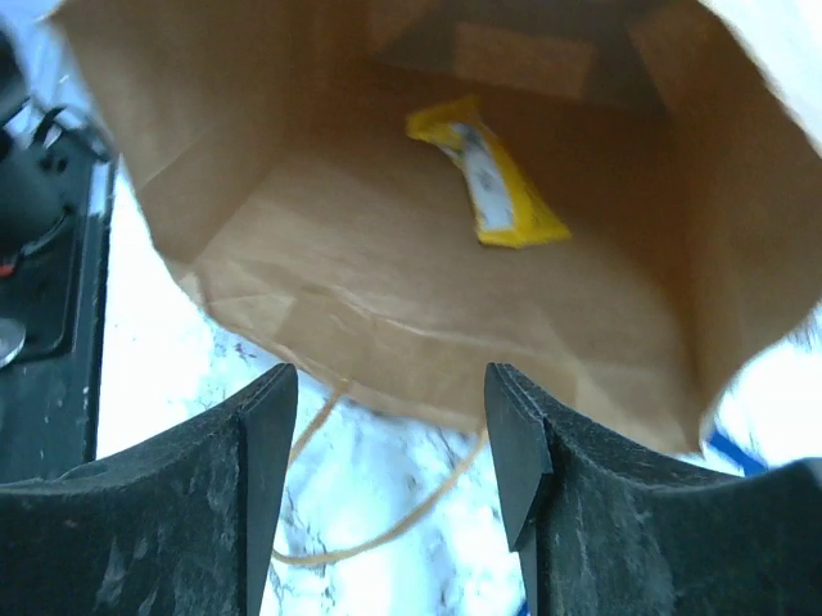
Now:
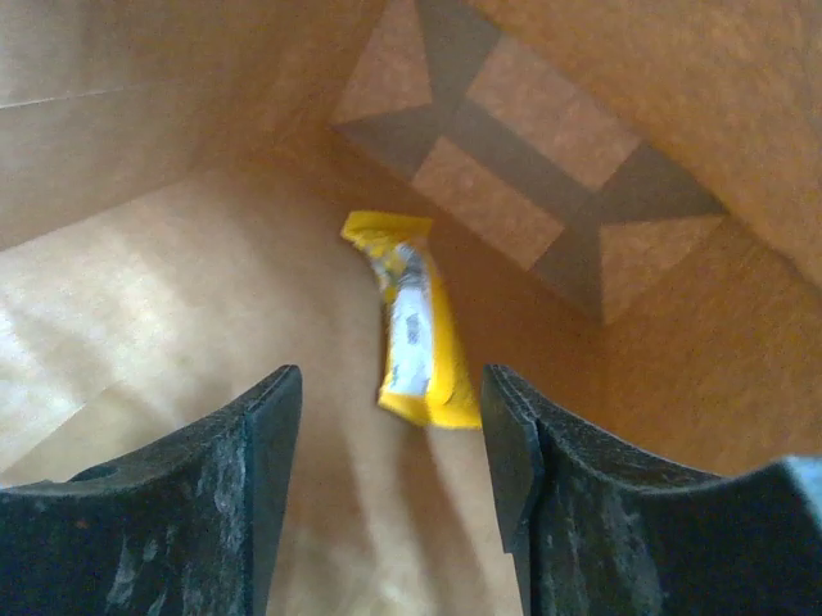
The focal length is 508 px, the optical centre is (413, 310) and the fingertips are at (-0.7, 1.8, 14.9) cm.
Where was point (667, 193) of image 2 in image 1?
out of view
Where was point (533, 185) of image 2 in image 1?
[555, 24]
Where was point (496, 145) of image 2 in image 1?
[510, 6]
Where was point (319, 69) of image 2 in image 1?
[342, 21]
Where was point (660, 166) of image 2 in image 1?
out of view
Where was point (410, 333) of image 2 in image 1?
[485, 186]
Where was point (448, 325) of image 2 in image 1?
[514, 169]
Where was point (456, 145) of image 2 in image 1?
[474, 24]
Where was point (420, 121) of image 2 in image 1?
[438, 18]
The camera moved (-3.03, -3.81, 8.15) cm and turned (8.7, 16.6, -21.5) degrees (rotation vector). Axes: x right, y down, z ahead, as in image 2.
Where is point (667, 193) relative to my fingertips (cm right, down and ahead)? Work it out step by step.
Match in image 1: out of view, so can't triangulate
Depth ≈ 30.1 cm
Right of the camera ≈ 15.2 cm
Down from the camera ≈ -7.0 cm
From the fingertips = (right, down, depth) - fingertips = (15.2, -7.0, 30.1) - (-0.7, 1.8, 14.9) = (15.9, -8.8, 15.2) cm
Would closing now pinch that exact spot? no
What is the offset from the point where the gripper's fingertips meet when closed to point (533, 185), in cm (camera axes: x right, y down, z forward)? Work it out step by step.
Match in image 1: (555, 24)
Lens distortion: small
With the camera's turn undone = (555, 24) rotated by (-8.7, -16.6, 21.5) degrees = (473, 167)
Shift in x = 473 - 533 = -60 px
Pixels from centre = 473 - 413 = 60 px
Depth = (focal length * move right - pixels from centre * move ahead) / shift = (508 * (-3.03) - 60 * 8.15) / (-60) = (-1539.24 - 489) / (-60) = -2028.24 / (-60) = 33.8 cm
Right of the camera = (x - centre x) * depth / focal length = (533 - 413) * 33.8 / 508 = 8.0 cm
Down from the camera = (y - centre y) * depth / focal length = (185 - 310) * 33.8 / 508 = -8.3 cm
From the fingertips = (right, down, depth) - fingertips = (8.0, -8.3, 33.8) - (-0.7, 1.8, 14.9) = (8.7, -10.1, 18.9) cm
Would closing now pinch that exact spot? no
